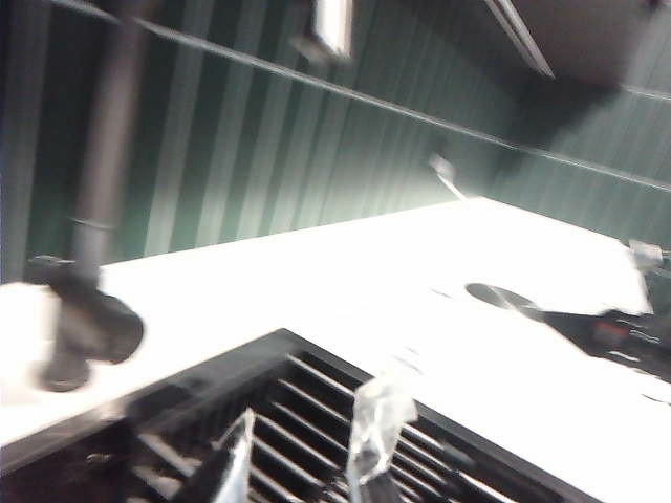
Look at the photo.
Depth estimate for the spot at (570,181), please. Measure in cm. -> About 183.8 cm.
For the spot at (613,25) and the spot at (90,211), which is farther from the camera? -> The spot at (613,25).
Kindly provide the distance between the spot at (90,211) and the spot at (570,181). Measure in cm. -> About 183.6 cm.
